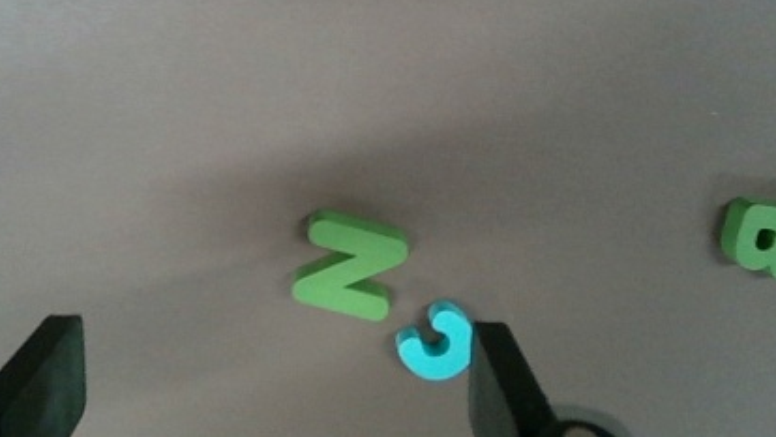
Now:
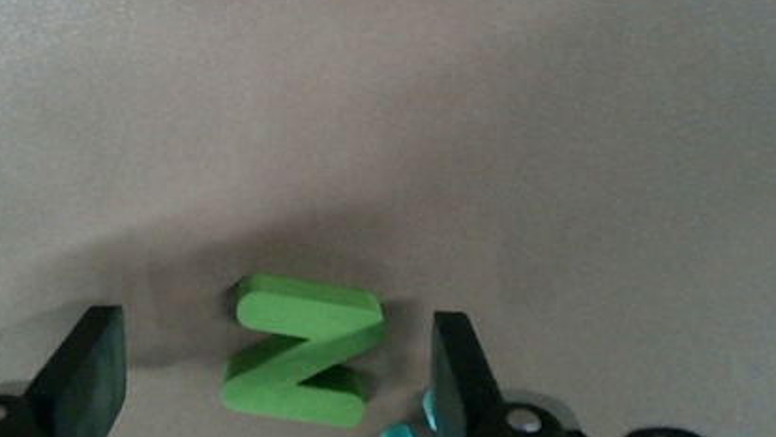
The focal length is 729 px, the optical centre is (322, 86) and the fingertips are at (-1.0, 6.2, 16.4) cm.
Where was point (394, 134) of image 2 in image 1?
[427, 116]
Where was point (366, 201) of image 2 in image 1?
[402, 164]
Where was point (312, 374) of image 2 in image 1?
[355, 280]
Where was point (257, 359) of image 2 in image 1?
[319, 266]
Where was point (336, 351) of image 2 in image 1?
[373, 266]
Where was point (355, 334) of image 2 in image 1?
[387, 256]
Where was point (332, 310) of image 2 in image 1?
[373, 237]
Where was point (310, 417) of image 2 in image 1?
[349, 310]
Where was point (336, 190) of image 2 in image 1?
[383, 154]
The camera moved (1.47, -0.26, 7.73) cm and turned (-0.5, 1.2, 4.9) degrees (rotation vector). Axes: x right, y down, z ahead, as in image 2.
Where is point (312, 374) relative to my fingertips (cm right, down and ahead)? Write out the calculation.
Match in image 1: (355, 280)
Lens distortion: small
Without the rotation = (355, 280) rotated by (0.5, -1.2, -4.9) degrees = (356, 270)
Parallax in y = 270 - 374 = -104 px
Pixels from centre = 270 - 86 = 184 px
Depth = (focal length * move down - pixels from centre * move ahead) / parallax = (729 * (-0.26) - 184 * 7.73) / (-104) = (-189.54 - 1422.32) / (-104) = -1611.86 / (-104) = 15.5 cm
Right of the camera = (x - centre x) * depth / focal length = (312 - 322) * 15.5 / 729 = -0.2 cm
Down from the camera = (y - centre y) * depth / focal length = (374 - 86) * 15.5 / 729 = 6.1 cm
Offset = (right, down, depth) - fingertips = (-0.2, 6.1, 15.5) - (-1.0, 6.2, 16.4) = (0.8, -0.1, -0.9) cm
Would the fingertips close on that exact spot? yes
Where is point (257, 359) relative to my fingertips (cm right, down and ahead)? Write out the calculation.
Match in image 1: (319, 266)
Lens distortion: small
Without the rotation = (319, 266) rotated by (0.5, -1.2, -4.9) degrees = (319, 260)
Parallax in y = 260 - 359 = -99 px
Pixels from centre = 260 - 86 = 174 px
Depth = (focal length * move down - pixels from centre * move ahead) / parallax = (729 * (-0.26) - 174 * 7.73) / (-99) = (-189.54 - 1345.02) / (-99) = -1534.56 / (-99) = 15.5 cm
Right of the camera = (x - centre x) * depth / focal length = (257 - 322) * 15.5 / 729 = -1.4 cm
Down from the camera = (y - centre y) * depth / focal length = (359 - 86) * 15.5 / 729 = 5.8 cm
Offset = (right, down, depth) - fingertips = (-1.4, 5.8, 15.5) - (-1.0, 6.2, 16.4) = (-0.4, -0.4, -0.9) cm
Would the fingertips close on that exact spot? yes
